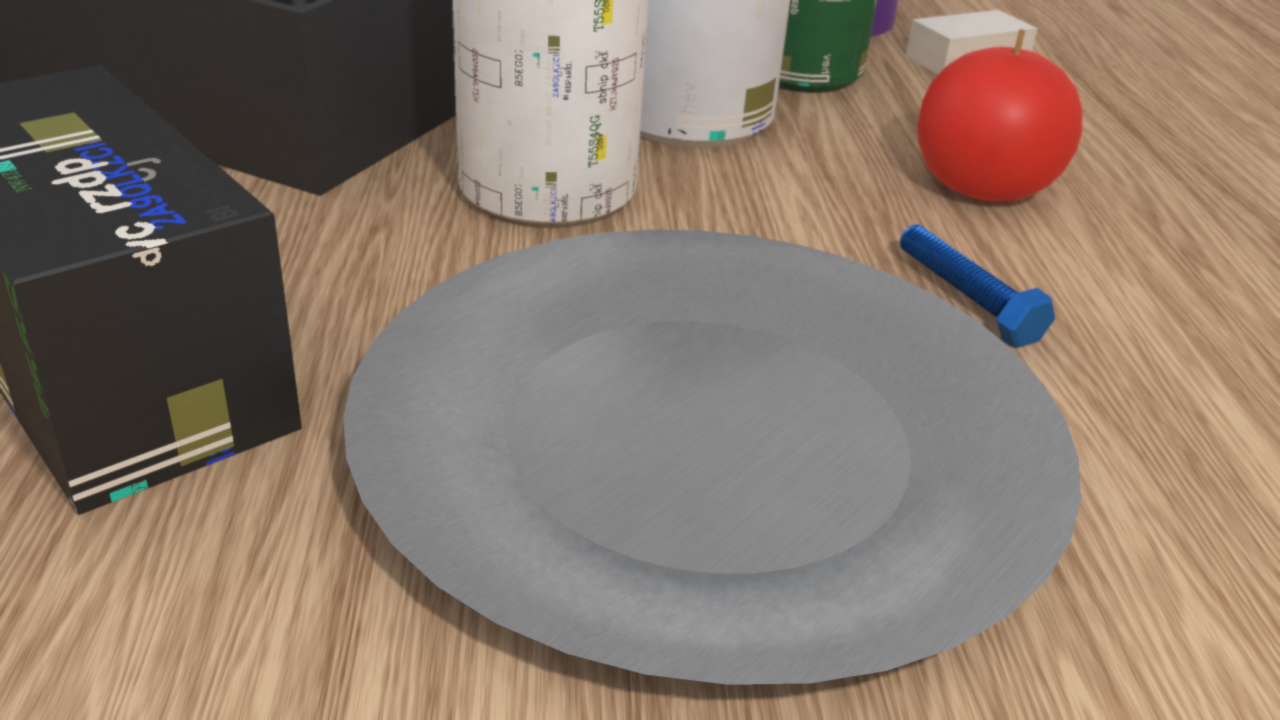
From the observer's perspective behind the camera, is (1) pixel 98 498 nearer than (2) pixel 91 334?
No

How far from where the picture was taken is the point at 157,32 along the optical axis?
1.535 feet

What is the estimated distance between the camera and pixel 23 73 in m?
0.516

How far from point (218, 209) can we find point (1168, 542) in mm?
278

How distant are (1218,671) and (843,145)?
0.316 meters

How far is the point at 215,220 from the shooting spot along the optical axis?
301 mm

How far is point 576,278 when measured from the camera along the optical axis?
40.9 centimetres

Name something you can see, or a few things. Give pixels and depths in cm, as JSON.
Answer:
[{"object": "plate", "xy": [712, 457], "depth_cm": 34.3}, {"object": "block", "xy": [963, 36], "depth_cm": 62.5}]

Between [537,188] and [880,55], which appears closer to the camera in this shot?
[537,188]

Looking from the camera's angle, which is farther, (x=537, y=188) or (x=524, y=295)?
(x=537, y=188)

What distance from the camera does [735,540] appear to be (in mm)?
315

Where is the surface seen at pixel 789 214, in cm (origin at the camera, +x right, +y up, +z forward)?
(6.2, 6.1, 48.5)

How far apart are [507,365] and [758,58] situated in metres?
0.219

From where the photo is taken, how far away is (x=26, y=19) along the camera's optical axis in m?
0.498

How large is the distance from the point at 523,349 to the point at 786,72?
0.913 feet

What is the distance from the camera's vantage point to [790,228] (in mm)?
475

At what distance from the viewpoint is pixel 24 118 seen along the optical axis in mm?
345

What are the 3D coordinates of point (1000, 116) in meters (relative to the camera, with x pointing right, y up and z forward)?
(0.144, 0.098, 0.466)
